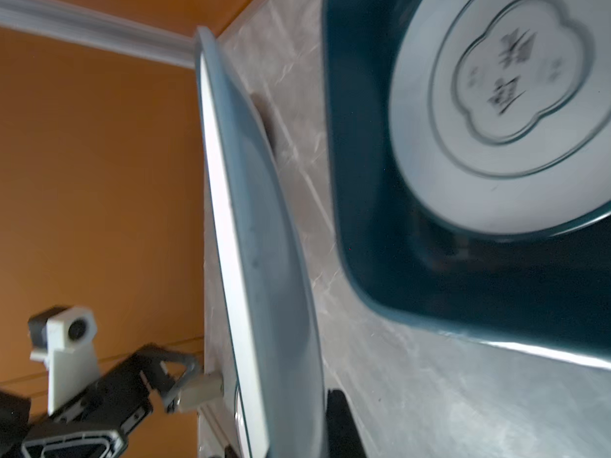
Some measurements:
Distance to pixel column 445, row 348 exceeds distance to pixel column 533, row 219 by how much, in mm?
76 mm
how much deeper in the frame is pixel column 455, row 65 than pixel column 609, row 10
Answer in mm.
69 mm
What's the distance from my viewpoint to pixel column 435, row 264, in mm?
240 mm
Estimate depth: pixel column 474, row 408. Answer in mm.
235 mm
